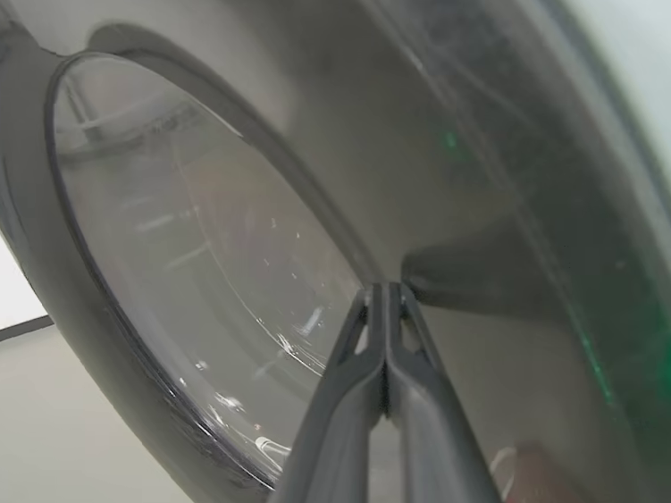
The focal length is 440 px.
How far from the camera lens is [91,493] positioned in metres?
0.81

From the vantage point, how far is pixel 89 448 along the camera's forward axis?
2.951 feet

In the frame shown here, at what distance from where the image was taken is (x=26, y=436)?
0.94 metres

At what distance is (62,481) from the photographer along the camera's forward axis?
0.85 metres

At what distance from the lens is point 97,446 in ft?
2.96

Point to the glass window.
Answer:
(182, 243)

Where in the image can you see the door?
[514, 172]

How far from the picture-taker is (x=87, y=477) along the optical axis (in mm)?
841

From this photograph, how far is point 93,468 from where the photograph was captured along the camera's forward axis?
856mm
